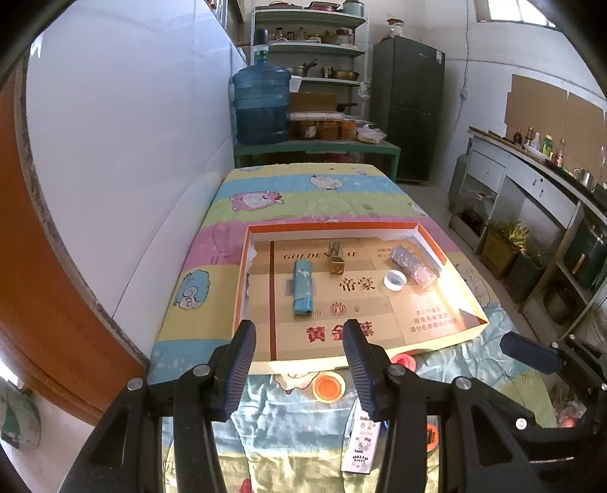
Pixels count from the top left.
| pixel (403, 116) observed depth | 159.7 centimetres |
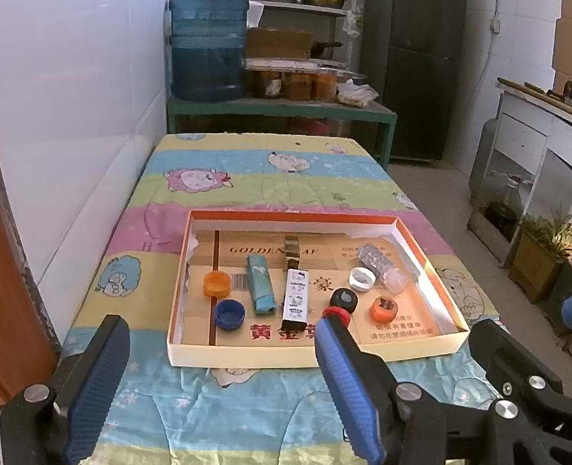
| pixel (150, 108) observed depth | 76.4 centimetres |
